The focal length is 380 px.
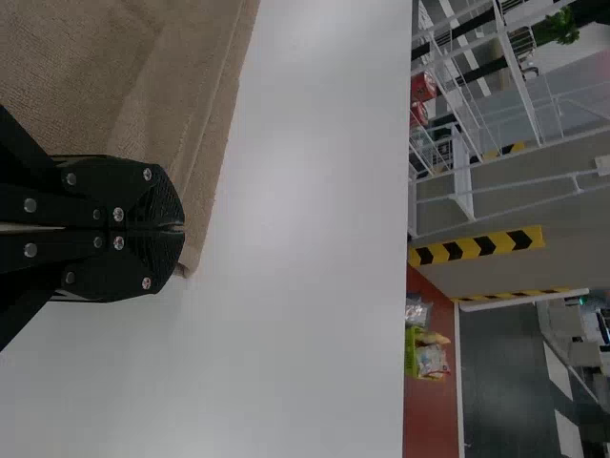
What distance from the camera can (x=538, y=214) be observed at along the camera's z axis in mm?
2075

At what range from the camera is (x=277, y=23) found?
1.544 feet

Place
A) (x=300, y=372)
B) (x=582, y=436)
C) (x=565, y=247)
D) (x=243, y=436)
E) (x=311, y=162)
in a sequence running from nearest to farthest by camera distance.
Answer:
(x=243, y=436) < (x=300, y=372) < (x=311, y=162) < (x=565, y=247) < (x=582, y=436)

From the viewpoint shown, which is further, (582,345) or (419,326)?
(582,345)

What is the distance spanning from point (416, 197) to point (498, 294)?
929 millimetres

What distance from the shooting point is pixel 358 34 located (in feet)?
2.15

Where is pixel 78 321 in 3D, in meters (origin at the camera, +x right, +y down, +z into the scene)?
(-0.143, 0.059, 0.231)

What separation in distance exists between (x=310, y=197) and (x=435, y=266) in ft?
7.30

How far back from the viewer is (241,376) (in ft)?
1.03

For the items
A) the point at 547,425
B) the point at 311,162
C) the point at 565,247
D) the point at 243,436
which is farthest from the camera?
the point at 547,425

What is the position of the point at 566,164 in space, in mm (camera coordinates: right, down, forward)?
(1466, -355, 2120)

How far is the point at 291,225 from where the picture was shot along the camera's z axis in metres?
0.41

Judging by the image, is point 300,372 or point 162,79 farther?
point 300,372

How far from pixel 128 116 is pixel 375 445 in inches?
16.81

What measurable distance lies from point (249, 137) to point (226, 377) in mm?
229

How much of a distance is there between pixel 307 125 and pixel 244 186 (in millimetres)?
151

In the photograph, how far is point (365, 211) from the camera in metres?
0.54

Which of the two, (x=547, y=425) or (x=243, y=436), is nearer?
(x=243, y=436)

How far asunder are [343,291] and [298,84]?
0.27 metres

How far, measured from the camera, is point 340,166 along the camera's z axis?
512 millimetres

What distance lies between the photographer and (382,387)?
0.47m

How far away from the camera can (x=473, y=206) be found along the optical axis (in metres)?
2.38

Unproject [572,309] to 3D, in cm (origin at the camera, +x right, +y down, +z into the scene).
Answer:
(419.7, 132.6, 593.5)
